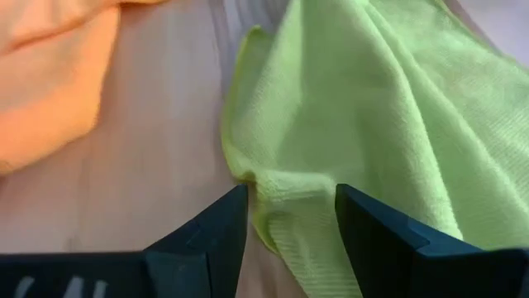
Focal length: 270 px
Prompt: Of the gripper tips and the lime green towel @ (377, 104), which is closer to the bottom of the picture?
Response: the gripper tips

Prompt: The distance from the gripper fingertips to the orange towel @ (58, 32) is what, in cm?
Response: 19.8 cm

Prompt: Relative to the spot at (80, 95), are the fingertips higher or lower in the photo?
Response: lower

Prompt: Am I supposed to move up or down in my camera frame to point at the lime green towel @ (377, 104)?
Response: up

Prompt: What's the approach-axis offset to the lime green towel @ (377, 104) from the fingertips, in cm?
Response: 3.3 cm

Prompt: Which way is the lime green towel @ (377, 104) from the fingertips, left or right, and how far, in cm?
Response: right 4.2 cm

